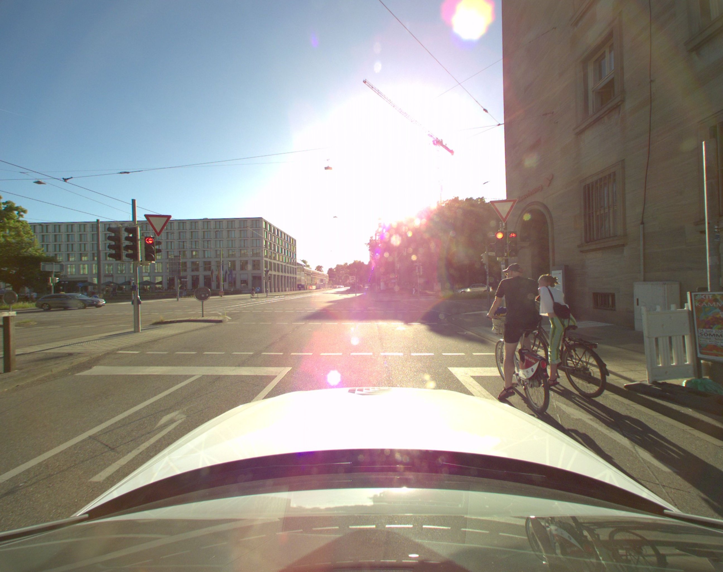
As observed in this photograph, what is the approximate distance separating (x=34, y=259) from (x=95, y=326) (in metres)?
43.3

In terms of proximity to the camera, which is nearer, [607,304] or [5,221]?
[607,304]

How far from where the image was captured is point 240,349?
6791mm

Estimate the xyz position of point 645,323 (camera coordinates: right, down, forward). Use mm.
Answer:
(3771, 522, 3662)

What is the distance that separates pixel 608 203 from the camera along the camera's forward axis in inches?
337

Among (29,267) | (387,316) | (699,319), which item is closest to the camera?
(699,319)

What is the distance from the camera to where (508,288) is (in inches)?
148

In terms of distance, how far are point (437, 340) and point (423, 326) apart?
2.70 meters

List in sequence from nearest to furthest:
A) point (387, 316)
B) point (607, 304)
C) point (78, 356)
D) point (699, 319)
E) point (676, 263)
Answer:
point (699, 319) < point (78, 356) < point (676, 263) < point (607, 304) < point (387, 316)

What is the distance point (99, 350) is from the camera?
661cm

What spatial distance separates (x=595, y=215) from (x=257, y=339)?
37.7ft

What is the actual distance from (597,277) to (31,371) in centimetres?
1418

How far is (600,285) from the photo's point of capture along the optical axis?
8.72 m

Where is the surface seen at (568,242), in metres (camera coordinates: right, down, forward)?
(7.52, -1.54, 10.09)

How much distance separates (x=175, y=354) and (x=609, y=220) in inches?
499

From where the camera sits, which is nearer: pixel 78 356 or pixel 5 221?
pixel 78 356

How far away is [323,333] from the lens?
29.4ft

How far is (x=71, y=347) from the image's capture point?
6881 millimetres

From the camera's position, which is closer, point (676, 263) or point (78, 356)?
point (78, 356)

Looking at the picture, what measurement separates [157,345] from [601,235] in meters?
13.8

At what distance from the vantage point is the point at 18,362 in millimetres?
4950

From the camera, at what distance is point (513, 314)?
3.63 metres

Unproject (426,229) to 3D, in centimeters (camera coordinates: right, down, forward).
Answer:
(942, -859, 4282)
